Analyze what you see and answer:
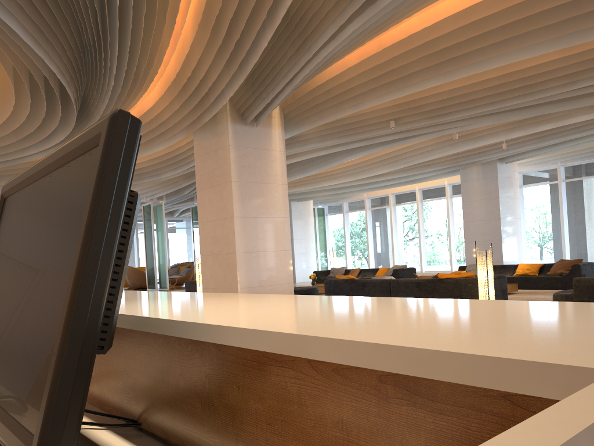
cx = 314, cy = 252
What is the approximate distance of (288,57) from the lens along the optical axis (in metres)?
6.60

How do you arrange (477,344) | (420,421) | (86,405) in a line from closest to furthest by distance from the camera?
(477,344)
(420,421)
(86,405)

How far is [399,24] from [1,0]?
4.43 meters

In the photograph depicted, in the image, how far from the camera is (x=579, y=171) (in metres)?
15.9

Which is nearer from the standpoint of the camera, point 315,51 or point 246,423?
point 246,423

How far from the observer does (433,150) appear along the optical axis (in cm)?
1343

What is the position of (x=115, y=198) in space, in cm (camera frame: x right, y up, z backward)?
(-20, 5, -51)

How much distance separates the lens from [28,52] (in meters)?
5.82

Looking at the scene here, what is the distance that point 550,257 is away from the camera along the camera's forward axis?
16708 millimetres

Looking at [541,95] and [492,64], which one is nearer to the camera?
[492,64]

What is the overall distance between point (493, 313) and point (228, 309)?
0.37 m

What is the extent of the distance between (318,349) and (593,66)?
28.8 ft

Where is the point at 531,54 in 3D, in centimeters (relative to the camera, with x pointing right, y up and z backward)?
(279, 255, -663)

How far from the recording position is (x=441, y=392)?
401mm

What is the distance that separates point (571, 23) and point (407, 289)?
4.94m

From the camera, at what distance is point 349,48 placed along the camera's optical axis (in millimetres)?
6635

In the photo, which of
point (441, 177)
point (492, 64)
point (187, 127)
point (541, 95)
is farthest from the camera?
point (441, 177)

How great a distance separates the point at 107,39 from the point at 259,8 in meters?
2.18

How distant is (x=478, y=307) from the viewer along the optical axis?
0.56m

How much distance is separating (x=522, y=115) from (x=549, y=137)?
3014mm

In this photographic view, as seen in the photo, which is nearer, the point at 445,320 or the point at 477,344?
the point at 477,344

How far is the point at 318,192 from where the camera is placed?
20392 mm

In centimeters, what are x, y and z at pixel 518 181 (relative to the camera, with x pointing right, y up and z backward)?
(629, 220, -1591)
